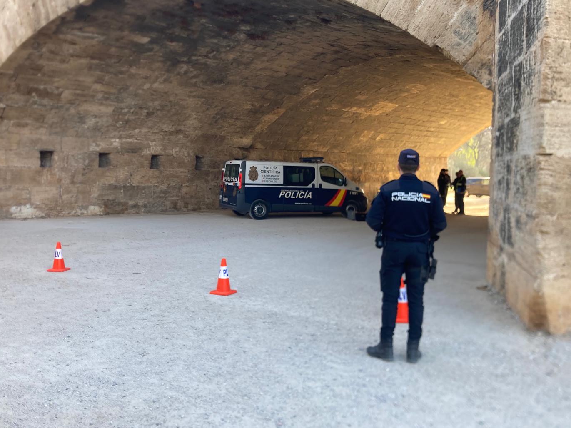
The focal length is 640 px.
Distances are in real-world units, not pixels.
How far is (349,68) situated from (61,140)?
7175 mm

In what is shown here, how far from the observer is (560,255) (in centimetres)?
499

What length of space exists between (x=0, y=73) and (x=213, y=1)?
4.96m

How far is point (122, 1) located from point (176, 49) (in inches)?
98.9

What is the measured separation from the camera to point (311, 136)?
1989cm

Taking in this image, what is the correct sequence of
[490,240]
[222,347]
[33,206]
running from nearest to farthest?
[222,347]
[490,240]
[33,206]

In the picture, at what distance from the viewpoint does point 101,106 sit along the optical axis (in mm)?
14957

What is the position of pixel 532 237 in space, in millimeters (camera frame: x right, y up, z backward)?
(1948, -185, -5068)

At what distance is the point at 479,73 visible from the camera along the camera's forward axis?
7.24 m

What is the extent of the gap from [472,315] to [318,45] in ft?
28.9

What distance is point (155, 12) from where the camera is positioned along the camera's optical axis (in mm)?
11564

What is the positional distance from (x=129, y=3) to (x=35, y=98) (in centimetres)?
419

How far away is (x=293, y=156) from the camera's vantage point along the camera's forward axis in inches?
787

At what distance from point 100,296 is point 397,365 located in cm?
350

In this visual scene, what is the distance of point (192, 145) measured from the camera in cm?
1760

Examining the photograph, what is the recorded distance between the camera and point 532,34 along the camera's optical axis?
17.3 feet

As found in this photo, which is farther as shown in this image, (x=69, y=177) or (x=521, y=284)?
(x=69, y=177)

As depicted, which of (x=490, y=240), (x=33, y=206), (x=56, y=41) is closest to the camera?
(x=490, y=240)

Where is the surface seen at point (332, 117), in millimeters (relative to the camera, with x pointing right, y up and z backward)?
(1411, 2934, -19329)

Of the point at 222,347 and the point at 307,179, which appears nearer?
the point at 222,347

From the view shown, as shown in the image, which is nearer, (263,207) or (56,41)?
(56,41)

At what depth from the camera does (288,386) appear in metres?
4.02

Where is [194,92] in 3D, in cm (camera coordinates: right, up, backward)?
(-223, 298, -1559)
